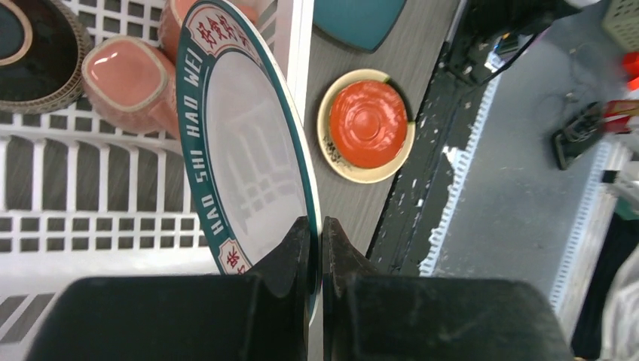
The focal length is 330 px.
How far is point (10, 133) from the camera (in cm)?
29.0
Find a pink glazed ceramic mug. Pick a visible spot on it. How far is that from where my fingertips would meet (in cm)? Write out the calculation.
Where the fingertips would meet: at (312, 221), depth ≈ 14.9 cm
Pink glazed ceramic mug: at (127, 69), depth ≈ 23.6 cm
Ahead = object depth - fingertip depth = 23.6 - 14.9 = 8.7 cm
Right of the fingertips ≈ -13.7 cm
Down from the fingertips ≈ -10.0 cm
Total distance = √(ahead² + right² + down²) = √(8.7² + (-13.7)² + (-10.0)²) = 19.1 cm
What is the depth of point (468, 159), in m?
0.538
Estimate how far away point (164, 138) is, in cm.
34.7
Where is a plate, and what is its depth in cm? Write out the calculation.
Pixel: (362, 176)
Edge pixels: (340, 77), (389, 176)
Size in the image = √((389 - 340)² + (176 - 77)²) = 110 px
Real size ≈ 15.0 cm
Distance from the camera = focal length · real size / size in the image = 330 · 15.0 / 110 = 45.0 cm
